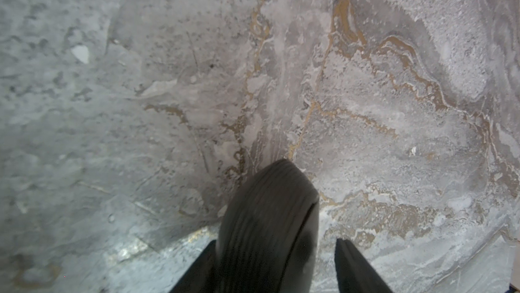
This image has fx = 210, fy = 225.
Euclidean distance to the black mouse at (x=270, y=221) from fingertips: 1.2 inches
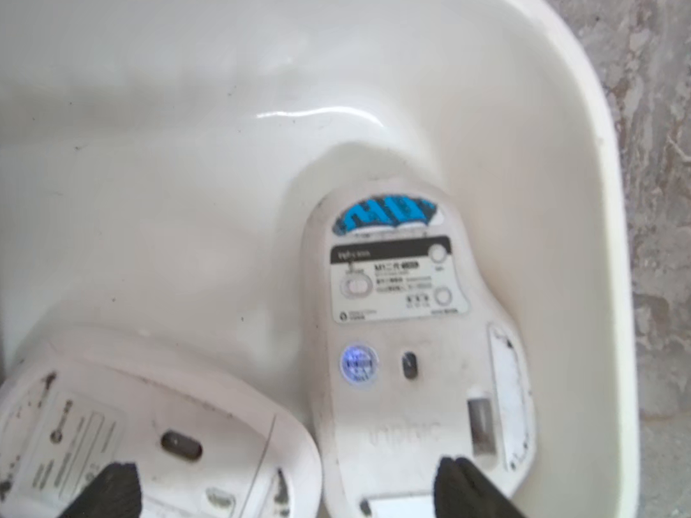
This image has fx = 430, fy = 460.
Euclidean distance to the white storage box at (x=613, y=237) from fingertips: 3.6 inches
